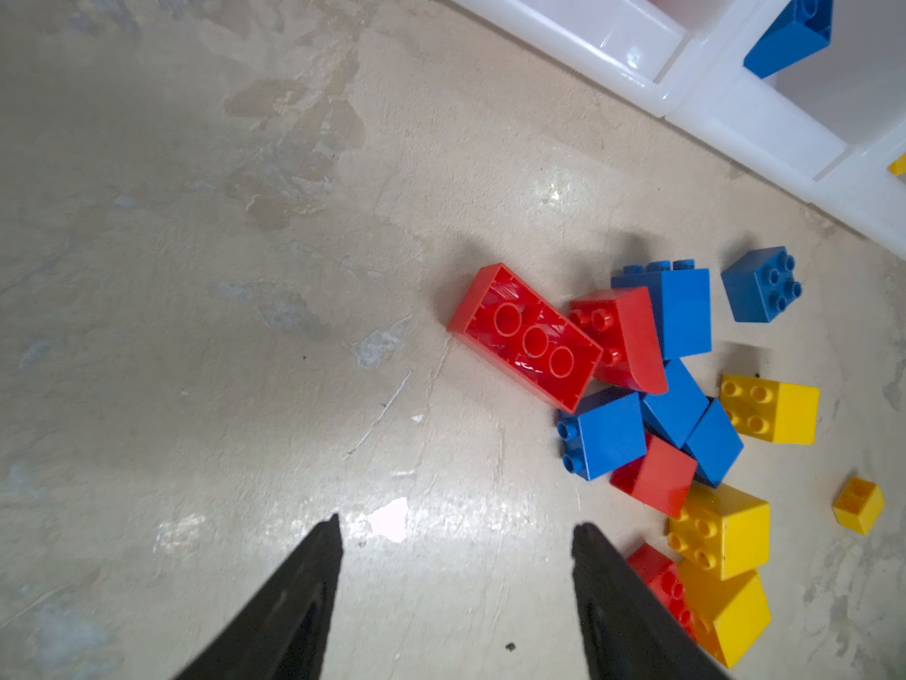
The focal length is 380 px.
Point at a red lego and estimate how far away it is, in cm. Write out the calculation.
Position in the image: (505, 322)
Endpoints: (504, 372), (552, 306)
Size in the image = √((552 - 504)² + (372 - 306)²) = 82 px
Real size ≈ 3.5 cm
Depth = focal length × real size / size in the image = 380 × 3.5 / 82 = 16.2 cm
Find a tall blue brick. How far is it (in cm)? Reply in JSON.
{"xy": [679, 287], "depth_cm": 17.9}
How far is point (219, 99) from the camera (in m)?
0.136
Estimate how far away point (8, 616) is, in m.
0.119
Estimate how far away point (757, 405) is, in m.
0.216
